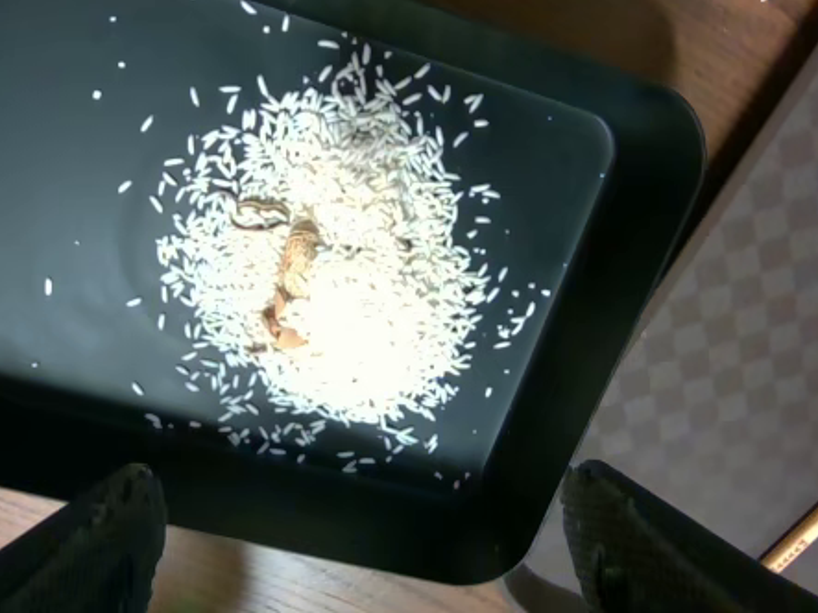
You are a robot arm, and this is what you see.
wrist view, how much up or down to line the jaws with the black tray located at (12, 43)?
up by 0.056 m
Along the tool's pointing axis, how far past the tip is the black tray?
0.140 m
The black tray sits on which side of the fingers, left or right?
left
